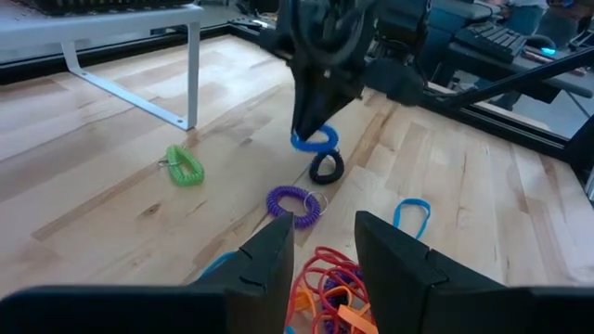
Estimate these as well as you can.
estimated depth of the white rack located at <30, 29>:
0.180 metres
sideways and up-down gripper shift to the white rack located at <30, 29>:
0.173 metres to the left, then 0.074 metres up
